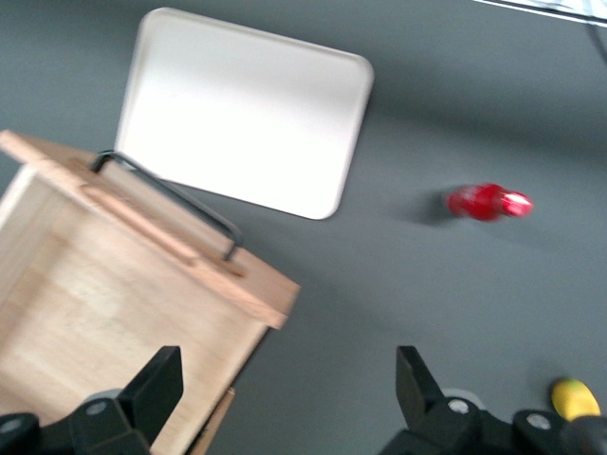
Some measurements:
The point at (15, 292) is 8.2 inches above the tabletop.
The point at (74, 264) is 8.1 inches above the tabletop.
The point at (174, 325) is 8.2 inches above the tabletop.
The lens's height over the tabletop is 24.1 inches.
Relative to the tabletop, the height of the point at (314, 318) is 0.0 inches.
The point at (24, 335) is 8.3 inches above the tabletop.
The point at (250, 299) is 12.0 inches above the tabletop.
